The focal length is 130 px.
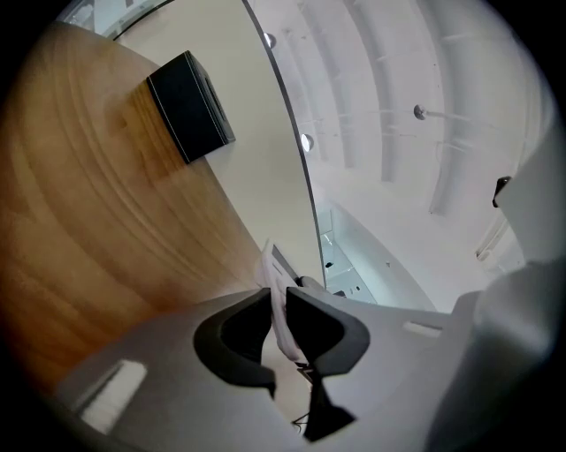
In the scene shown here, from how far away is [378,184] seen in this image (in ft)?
9.307

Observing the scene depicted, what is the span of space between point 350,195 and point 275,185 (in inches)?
127.40

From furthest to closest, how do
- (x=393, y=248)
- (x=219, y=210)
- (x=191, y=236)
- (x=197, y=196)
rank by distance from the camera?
(x=393, y=248), (x=219, y=210), (x=197, y=196), (x=191, y=236)

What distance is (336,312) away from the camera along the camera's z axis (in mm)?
65

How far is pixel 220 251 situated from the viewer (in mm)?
252

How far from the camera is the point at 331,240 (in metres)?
4.309

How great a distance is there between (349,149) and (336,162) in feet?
2.489

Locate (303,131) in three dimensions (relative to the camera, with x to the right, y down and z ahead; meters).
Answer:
(0.763, -3.241, 4.064)

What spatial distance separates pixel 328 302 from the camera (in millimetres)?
77

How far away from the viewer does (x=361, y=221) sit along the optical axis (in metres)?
2.594

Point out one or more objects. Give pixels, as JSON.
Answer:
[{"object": "black box", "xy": [191, 106]}]

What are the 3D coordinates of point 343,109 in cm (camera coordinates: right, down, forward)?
(158.8, -296.9, 261.6)

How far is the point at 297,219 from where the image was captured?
0.504 m

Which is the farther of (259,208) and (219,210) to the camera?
(259,208)

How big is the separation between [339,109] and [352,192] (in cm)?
228.0

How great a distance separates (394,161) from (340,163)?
5.844ft

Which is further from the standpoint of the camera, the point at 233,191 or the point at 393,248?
the point at 393,248

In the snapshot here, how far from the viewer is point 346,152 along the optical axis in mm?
3396
